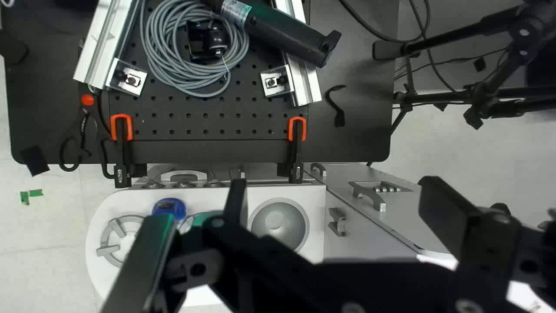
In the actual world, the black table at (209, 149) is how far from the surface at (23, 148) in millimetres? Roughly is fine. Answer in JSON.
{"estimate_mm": 365}
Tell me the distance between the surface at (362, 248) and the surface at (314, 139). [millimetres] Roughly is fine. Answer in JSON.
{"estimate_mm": 264}
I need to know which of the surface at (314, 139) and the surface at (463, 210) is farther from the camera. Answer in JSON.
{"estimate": "surface at (314, 139)"}
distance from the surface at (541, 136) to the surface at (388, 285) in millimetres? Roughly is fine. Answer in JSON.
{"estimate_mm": 1981}
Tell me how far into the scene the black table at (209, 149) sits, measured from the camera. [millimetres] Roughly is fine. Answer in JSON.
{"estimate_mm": 694}
